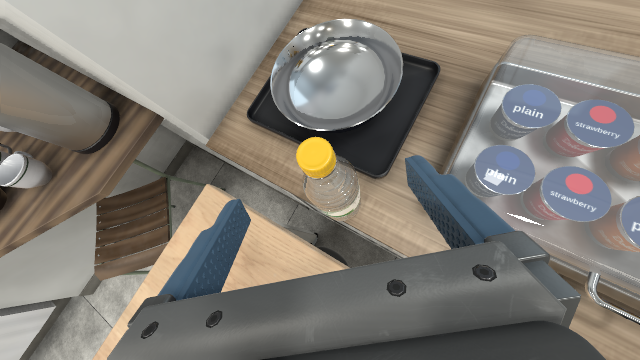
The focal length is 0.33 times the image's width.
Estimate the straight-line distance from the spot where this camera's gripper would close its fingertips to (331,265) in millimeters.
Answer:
266

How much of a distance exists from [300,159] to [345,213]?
0.453ft

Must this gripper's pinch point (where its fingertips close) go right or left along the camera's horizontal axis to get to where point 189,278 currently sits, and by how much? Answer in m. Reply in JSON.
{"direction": "left", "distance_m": 0.059}

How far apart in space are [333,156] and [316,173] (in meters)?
0.020

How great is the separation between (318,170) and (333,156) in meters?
0.018

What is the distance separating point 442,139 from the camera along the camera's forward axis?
1.263 ft

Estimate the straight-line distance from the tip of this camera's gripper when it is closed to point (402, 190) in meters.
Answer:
0.257

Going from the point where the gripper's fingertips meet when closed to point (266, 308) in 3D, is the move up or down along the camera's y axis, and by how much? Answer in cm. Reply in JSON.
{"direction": "down", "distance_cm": 2.7}

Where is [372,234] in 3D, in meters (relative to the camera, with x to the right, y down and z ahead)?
(0.083, 0.087, 0.365)

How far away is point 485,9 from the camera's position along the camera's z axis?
43.9 centimetres

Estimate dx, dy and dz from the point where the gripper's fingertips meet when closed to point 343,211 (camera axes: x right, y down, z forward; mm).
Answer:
(27, 31, 127)

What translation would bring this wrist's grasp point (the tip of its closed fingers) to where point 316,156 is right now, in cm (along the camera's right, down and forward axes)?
(-0.4, -2.6, 2.9)

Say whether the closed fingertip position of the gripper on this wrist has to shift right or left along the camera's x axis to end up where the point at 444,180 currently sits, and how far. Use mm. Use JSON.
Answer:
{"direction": "right", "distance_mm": 58}

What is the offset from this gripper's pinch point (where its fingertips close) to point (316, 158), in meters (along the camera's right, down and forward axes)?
(-0.004, -0.025, 0.029)

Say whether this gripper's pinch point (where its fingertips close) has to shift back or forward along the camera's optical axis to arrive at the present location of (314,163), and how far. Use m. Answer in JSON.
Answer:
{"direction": "forward", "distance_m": 0.028}

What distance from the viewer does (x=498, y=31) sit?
420mm

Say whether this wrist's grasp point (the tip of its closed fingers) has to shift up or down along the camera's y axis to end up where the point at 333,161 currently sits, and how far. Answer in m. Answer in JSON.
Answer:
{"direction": "up", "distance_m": 0.023}

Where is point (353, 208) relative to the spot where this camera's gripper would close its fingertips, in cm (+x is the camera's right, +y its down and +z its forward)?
(4.3, 3.0, 14.9)

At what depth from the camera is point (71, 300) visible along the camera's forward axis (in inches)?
57.81

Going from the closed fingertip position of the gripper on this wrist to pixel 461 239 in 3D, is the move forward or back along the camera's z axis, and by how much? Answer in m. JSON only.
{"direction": "back", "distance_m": 0.067}
